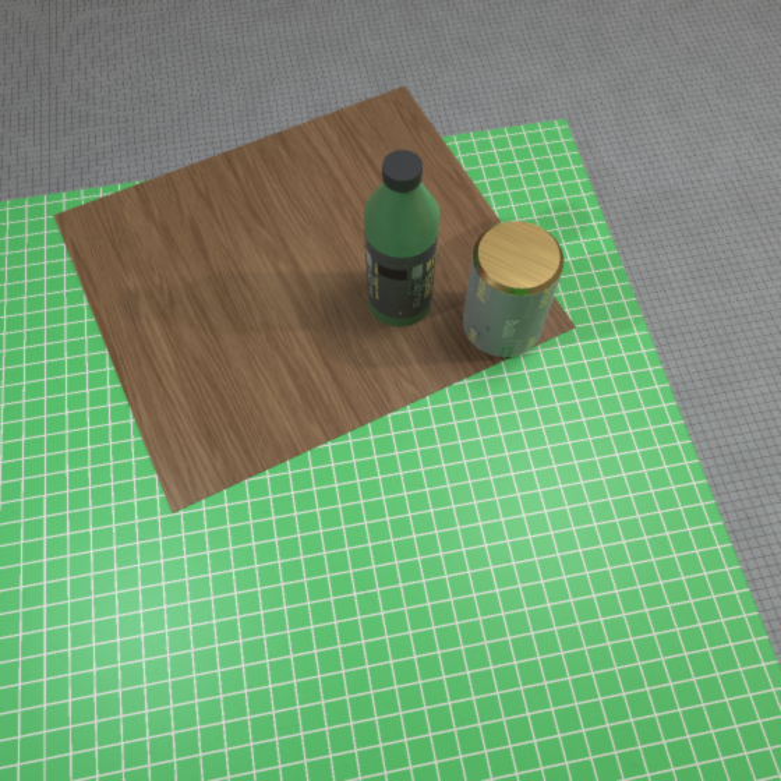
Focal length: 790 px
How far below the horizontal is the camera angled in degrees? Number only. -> 64
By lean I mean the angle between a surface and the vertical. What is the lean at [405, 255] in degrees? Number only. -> 0
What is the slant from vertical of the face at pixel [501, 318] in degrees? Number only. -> 0
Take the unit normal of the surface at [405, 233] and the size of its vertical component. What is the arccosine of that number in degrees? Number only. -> 64
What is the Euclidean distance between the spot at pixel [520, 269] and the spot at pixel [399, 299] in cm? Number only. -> 11.6
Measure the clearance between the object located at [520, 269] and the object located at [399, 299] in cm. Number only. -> 3.1
